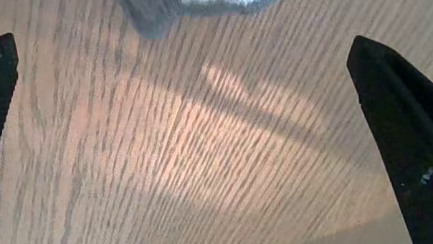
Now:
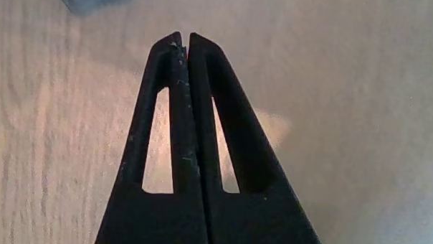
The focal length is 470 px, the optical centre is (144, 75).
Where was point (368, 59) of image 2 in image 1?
out of view
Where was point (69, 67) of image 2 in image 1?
[116, 87]
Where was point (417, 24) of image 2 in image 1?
out of view
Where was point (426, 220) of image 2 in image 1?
out of view
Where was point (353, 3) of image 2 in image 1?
out of view
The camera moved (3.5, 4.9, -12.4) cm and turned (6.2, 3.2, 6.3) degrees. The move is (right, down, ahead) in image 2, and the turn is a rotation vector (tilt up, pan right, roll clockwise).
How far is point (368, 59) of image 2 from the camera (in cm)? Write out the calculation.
Same point in image 1: out of view, so can't triangulate
Estimated depth ≈ 41.4 cm
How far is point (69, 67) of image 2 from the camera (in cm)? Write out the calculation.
Same point in image 1: (116, 87)
Lens distortion: small
Corrected for the turn = (116, 87) rotated by (-6.2, -3.2, -6.3) degrees = (94, 143)
Parallax in y = 143 − 67 = 76 px
Pixels from centre = 143 − 75 = 68 px
Depth = (focal length × move down − pixels from centre × move ahead) ÷ parallax = (470 × 4.9 − 68 × (-12.4)) ÷ 76 = (2303 − (-843.2)) ÷ 76 = 3146.2 ÷ 76 = 41.4 cm
